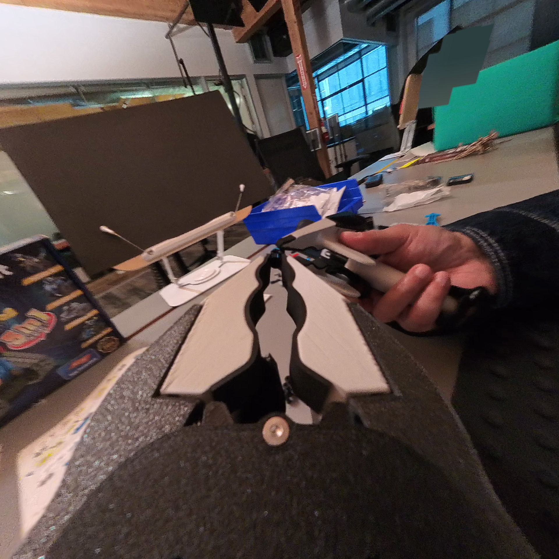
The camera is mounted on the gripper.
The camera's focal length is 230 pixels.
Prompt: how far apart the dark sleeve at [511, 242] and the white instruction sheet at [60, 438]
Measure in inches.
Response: Looks like 21in.

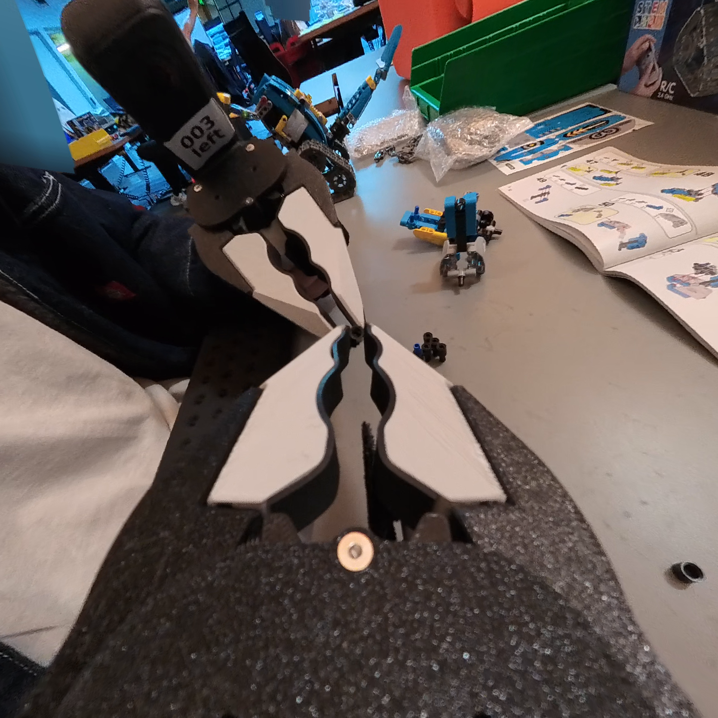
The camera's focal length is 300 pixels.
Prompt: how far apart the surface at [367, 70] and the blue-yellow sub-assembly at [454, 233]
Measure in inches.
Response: Looks like 53in.

